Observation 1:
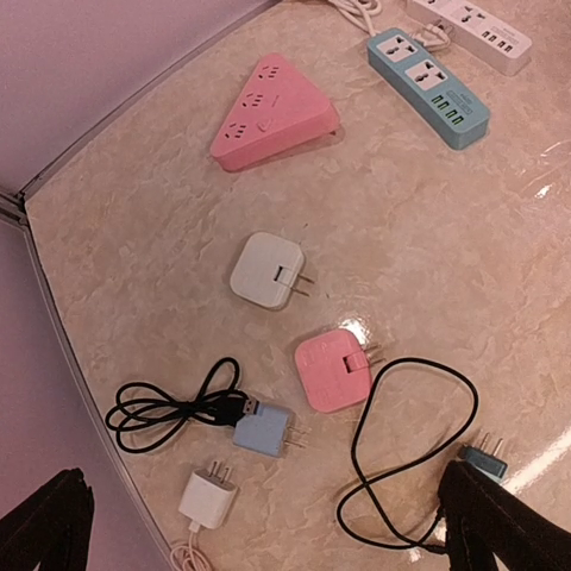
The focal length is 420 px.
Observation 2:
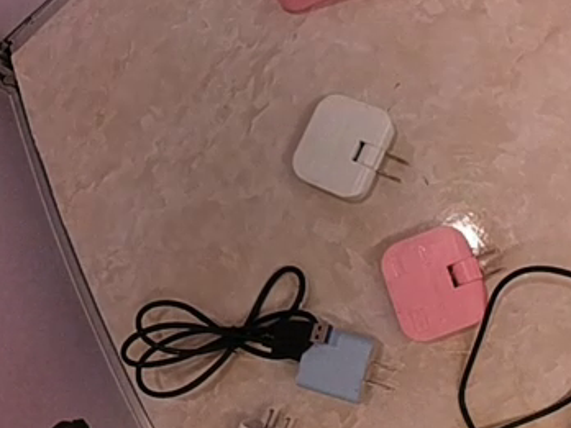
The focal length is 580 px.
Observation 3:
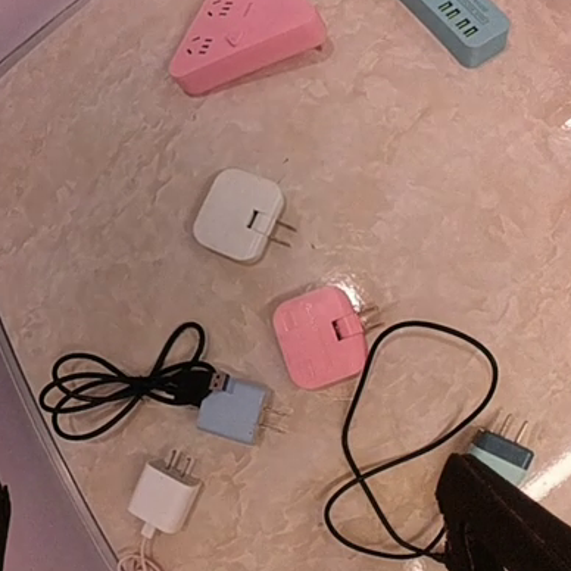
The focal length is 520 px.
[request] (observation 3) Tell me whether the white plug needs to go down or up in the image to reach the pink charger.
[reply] down
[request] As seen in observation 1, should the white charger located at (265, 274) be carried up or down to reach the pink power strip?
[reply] up
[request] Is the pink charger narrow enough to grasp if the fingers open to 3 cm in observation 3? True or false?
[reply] false
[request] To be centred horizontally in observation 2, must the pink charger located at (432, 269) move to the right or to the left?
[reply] left
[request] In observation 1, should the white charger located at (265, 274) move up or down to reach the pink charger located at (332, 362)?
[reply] down
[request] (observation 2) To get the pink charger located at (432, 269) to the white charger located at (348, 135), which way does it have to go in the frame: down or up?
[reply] up
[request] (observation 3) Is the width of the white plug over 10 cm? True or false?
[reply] false
